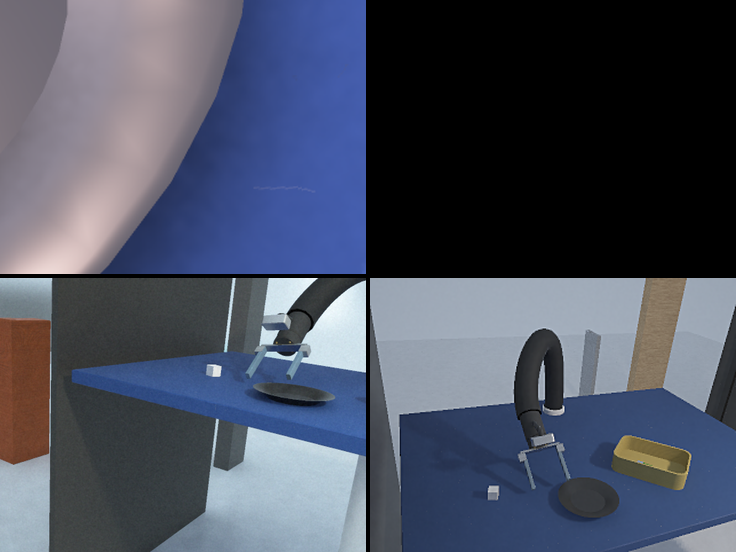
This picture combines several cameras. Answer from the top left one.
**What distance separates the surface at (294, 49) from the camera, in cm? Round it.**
16

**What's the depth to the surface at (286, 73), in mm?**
158

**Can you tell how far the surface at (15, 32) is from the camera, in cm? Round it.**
17

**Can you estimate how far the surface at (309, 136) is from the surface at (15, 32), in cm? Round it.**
6

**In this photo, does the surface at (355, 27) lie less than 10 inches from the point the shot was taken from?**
yes

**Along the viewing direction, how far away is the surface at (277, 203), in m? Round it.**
0.15

